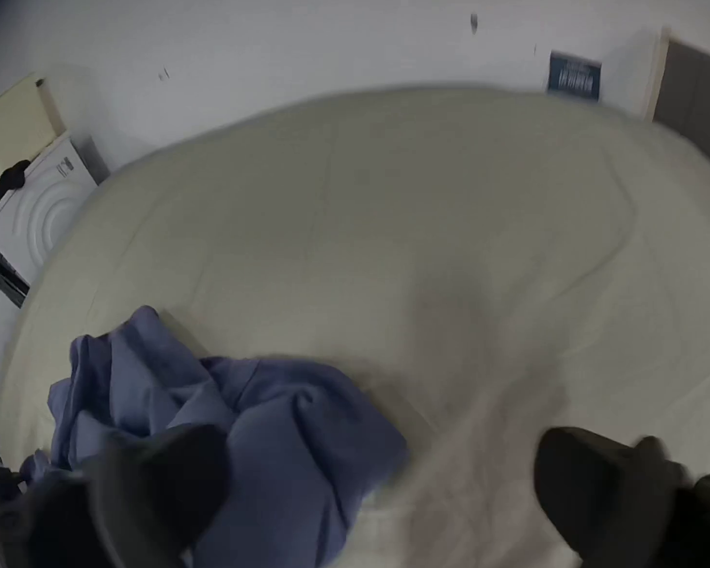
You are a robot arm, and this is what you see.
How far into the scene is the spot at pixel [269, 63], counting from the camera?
19.0 inches
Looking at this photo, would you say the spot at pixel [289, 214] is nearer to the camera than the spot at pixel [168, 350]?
no
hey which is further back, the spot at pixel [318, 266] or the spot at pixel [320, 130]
the spot at pixel [320, 130]
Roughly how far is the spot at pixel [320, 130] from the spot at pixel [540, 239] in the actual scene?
11.4 inches
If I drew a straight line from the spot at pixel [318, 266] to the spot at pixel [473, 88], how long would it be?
13.8 inches
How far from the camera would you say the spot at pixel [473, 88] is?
12.1 inches
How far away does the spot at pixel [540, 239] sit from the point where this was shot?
6.0 inches
